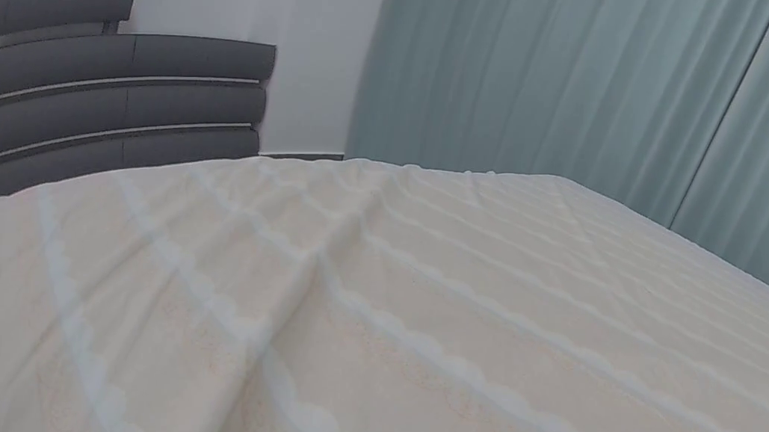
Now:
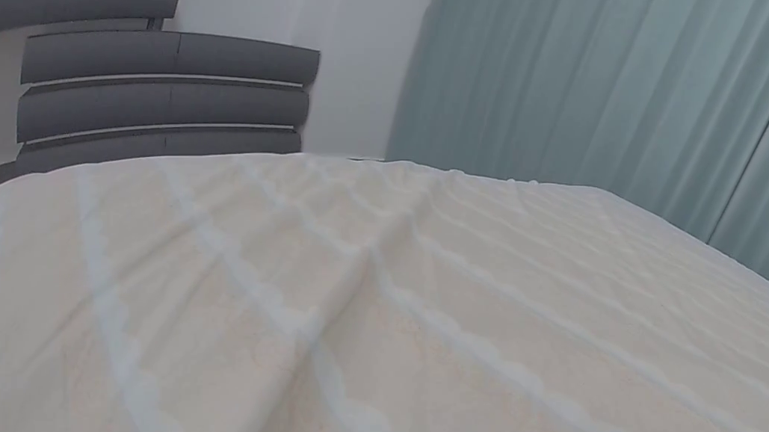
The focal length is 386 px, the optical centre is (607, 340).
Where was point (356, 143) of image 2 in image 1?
[315, 135]
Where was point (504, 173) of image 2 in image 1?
[465, 162]
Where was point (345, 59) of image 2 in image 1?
[302, 52]
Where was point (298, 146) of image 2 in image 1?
[255, 145]
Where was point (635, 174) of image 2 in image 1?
[596, 160]
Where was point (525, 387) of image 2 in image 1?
[468, 381]
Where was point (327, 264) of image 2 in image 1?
[278, 271]
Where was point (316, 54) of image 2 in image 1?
[272, 49]
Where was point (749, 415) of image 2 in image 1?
[695, 398]
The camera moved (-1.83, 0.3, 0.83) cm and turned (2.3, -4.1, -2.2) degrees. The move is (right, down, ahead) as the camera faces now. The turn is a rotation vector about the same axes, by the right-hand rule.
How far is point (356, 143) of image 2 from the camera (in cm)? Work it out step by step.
Same point in image 1: (315, 135)
Lens distortion: too large to triangulate
Estimated depth ≈ 155.0 cm
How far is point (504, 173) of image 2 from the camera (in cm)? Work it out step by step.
Same point in image 1: (465, 162)
Lens distortion: too large to triangulate
Estimated depth ≈ 148.3 cm
